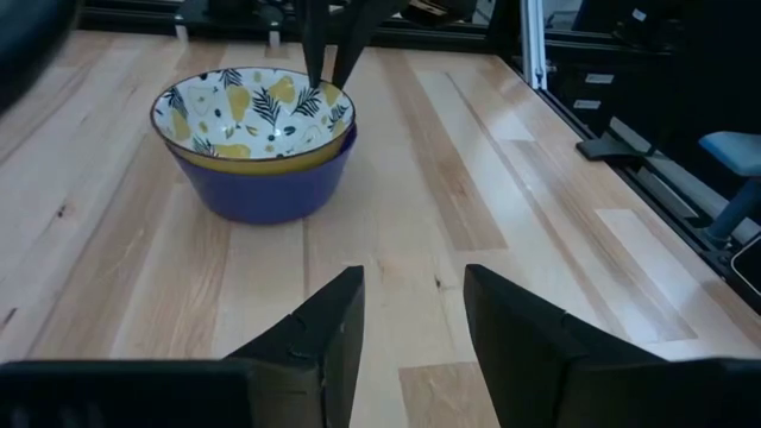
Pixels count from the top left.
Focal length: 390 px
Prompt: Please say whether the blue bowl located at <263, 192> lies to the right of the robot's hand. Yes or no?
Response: No.

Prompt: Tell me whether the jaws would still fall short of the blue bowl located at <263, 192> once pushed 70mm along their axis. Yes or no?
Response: Yes.

